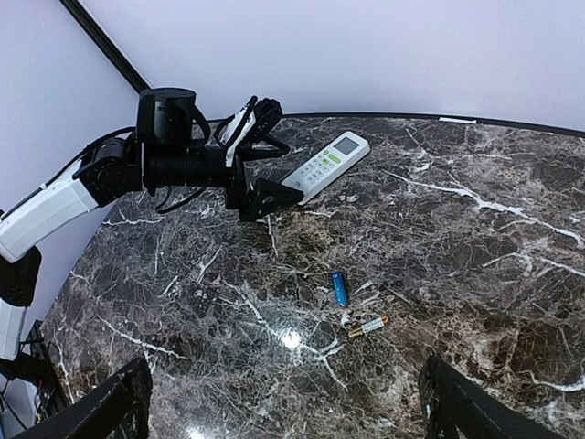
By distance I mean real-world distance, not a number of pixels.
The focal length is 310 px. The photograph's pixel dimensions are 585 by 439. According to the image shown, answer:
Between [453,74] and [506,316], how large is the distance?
1.100 feet

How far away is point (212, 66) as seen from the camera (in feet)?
2.030

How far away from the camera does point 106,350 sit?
0.460m

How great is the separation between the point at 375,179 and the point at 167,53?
0.577m

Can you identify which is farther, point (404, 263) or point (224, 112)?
point (224, 112)

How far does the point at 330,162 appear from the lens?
449mm

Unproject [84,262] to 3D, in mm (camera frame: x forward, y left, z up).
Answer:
(677, 503, -105)

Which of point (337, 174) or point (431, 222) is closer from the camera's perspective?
point (431, 222)

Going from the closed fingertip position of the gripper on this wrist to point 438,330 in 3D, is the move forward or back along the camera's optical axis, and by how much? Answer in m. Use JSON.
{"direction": "forward", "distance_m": 0.174}

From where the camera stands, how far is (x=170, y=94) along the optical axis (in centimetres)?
32.5

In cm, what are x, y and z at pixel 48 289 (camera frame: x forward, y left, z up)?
(66.5, 63.2, -18.6)

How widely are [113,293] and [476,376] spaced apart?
0.601 m

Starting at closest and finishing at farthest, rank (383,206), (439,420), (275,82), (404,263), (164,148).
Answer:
1. (439,420)
2. (404,263)
3. (164,148)
4. (383,206)
5. (275,82)

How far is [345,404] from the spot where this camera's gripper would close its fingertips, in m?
0.224

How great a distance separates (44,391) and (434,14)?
3.151 feet

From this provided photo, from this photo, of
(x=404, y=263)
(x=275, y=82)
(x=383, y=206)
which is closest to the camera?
(x=404, y=263)

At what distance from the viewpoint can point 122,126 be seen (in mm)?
796

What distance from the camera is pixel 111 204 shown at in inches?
30.88

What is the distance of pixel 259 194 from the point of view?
14.89 inches

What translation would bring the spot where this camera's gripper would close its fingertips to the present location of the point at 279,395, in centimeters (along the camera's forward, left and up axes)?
(20.8, 0.5, -13.6)

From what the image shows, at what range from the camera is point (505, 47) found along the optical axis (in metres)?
0.293

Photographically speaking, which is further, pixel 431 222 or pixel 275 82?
pixel 275 82

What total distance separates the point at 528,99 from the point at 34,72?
103.0 centimetres

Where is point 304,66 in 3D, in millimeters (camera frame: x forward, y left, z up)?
(512, -37, 274)

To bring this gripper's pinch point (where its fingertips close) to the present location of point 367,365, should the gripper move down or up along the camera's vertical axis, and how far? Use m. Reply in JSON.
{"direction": "down", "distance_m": 0.092}

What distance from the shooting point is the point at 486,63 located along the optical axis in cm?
33.1
